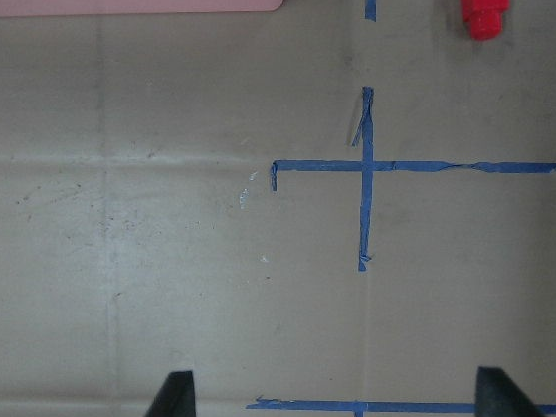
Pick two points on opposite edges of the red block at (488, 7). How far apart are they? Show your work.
Actual size ~ 3.8 cm
Edges: (462, 7), (507, 7)
Apparent size = 507 - 462 = 45 px
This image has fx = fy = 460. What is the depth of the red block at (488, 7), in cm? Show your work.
Depth = focal length * actual size / apparent size = 460 * 3.8 / 45 = 38.8 cm
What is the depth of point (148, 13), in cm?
42.4
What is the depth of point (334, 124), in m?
0.434
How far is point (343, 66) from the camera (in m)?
0.428
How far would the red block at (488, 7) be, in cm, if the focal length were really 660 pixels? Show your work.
Depth = focal length * actual size / apparent size = 660 * 3.8 / 45 = 55.7 cm
